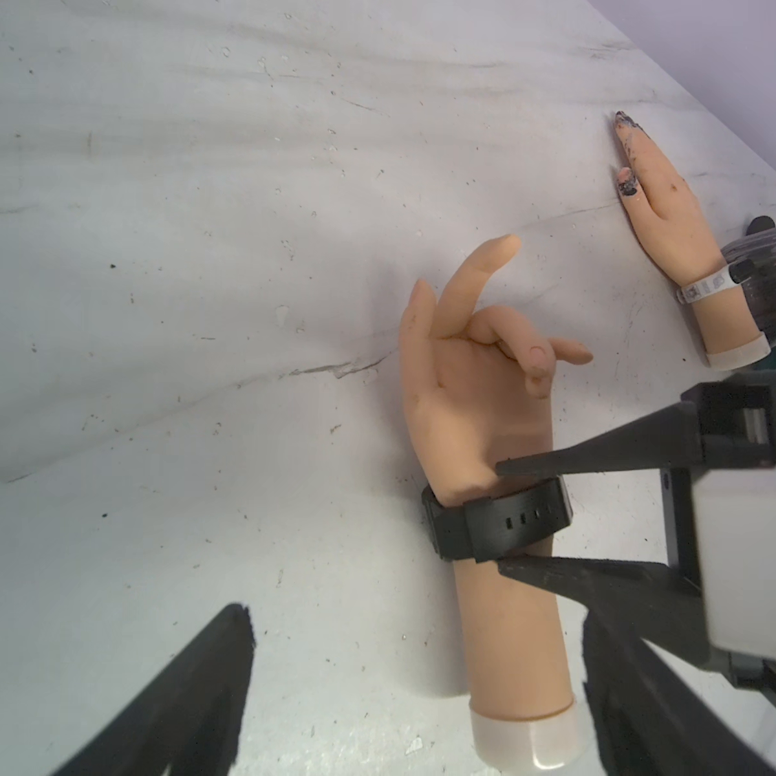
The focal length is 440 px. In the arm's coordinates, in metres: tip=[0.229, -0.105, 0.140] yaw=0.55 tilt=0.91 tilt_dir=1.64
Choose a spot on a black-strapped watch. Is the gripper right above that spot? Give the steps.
Black-strapped watch: at (482, 529)
Going straight down, the gripper lands at: (283, 578)
Offset right in the image ≈ 0.070 m
Offset up in the image ≈ 0.019 m
Image right, in the arm's axes = (cos(yaw), sin(yaw)) = (cos(0.55), sin(0.55)) = (0.853, 0.523)
Image up, in the arm's axes = (-sin(yaw), cos(yaw)) = (-0.523, 0.853)
Move = offset right · image right + offset up · image up = 0.070 · (0.853, 0.523) + 0.019 · (-0.523, 0.853) = (0.050, 0.053) m
Target = tip + move = (0.229, -0.105) + (0.050, 0.053) = (0.279, -0.052) m
Distance to move = √(0.050² + 0.053²) = 0.073 m
Lined up (within 0.02 m)? 0.073 ≥ 0.02, so no
